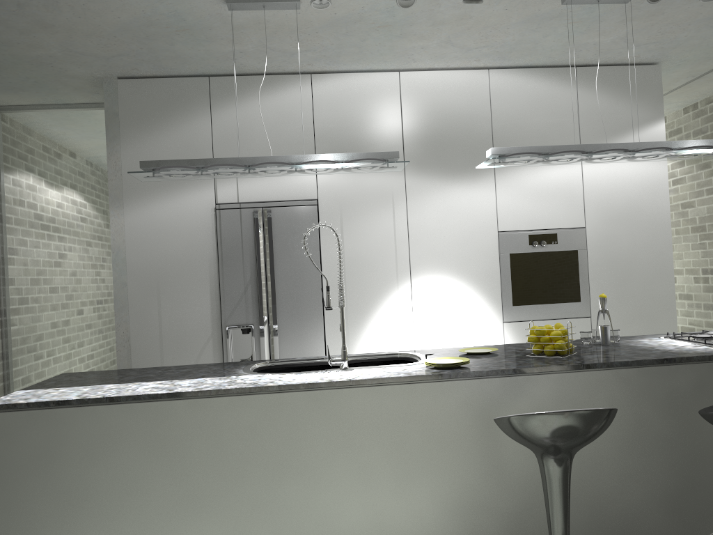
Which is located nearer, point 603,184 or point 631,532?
point 631,532

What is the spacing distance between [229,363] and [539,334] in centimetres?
171

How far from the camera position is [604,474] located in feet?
9.30

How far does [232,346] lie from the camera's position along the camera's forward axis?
465 centimetres

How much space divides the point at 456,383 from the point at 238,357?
2.30 metres

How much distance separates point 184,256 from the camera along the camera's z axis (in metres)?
4.56

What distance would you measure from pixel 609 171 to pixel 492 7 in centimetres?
182

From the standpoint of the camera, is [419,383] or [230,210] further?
[230,210]

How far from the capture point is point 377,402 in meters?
2.75

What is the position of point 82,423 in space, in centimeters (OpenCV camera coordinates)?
(-117, 67, 264)

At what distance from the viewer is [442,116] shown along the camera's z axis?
474 centimetres

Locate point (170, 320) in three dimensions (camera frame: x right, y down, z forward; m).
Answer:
(-1.37, 0.39, 4.54)

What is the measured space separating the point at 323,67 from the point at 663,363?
308cm

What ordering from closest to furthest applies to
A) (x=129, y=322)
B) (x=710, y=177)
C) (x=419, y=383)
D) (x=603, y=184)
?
1. (x=419, y=383)
2. (x=129, y=322)
3. (x=603, y=184)
4. (x=710, y=177)

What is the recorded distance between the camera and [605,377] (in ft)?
9.32

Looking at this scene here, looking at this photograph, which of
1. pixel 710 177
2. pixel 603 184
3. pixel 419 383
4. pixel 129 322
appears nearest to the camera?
pixel 419 383

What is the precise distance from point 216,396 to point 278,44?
8.11 feet

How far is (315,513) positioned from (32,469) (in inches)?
48.0

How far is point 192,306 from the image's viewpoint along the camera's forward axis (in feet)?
14.9

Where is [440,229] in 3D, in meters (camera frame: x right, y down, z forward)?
(0.64, -0.29, 4.72)

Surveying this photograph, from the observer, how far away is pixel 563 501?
2337 mm

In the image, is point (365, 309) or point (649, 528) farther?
point (365, 309)

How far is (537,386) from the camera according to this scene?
2.82m
